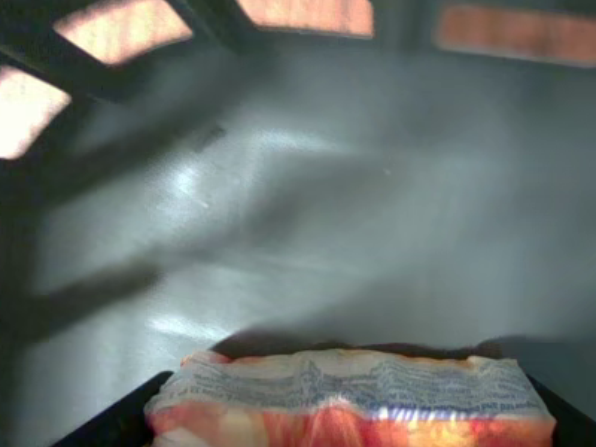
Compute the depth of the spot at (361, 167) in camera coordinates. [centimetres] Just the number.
9.7
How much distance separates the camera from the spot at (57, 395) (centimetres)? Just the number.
10.5
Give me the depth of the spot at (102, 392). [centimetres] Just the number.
10.6
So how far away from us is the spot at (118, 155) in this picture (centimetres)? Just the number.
10.0
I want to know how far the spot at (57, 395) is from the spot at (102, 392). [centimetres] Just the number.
0.9
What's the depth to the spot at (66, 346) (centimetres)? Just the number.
10.5
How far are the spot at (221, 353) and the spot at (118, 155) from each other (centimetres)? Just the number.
4.5
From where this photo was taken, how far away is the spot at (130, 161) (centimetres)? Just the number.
10.1
